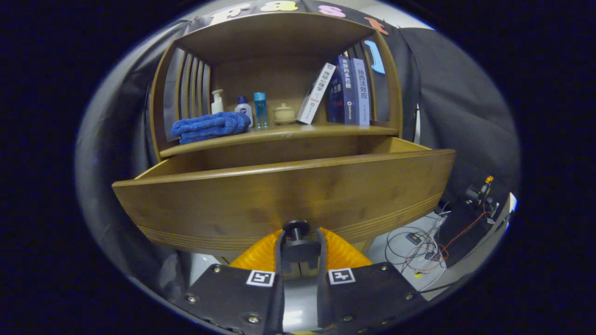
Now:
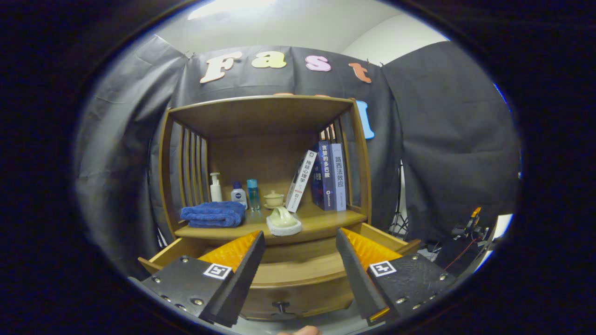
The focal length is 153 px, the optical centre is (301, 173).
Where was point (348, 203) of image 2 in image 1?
[372, 118]
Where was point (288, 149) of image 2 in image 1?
[302, 70]
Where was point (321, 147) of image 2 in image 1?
[340, 60]
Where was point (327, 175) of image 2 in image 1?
[348, 85]
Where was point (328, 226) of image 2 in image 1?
[351, 131]
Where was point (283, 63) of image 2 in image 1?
[294, 7]
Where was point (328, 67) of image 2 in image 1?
[342, 14]
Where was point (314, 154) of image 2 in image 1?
[332, 67]
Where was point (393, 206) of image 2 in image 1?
hidden
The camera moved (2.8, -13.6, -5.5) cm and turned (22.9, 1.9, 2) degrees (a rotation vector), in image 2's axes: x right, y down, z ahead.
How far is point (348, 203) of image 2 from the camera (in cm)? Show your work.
In image 1: (372, 118)
Lens distortion: too large to triangulate
Depth by eye ≈ 48.7 cm
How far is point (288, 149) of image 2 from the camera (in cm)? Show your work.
In image 1: (302, 70)
Lens distortion: too large to triangulate
Depth by eye ≈ 69.9 cm
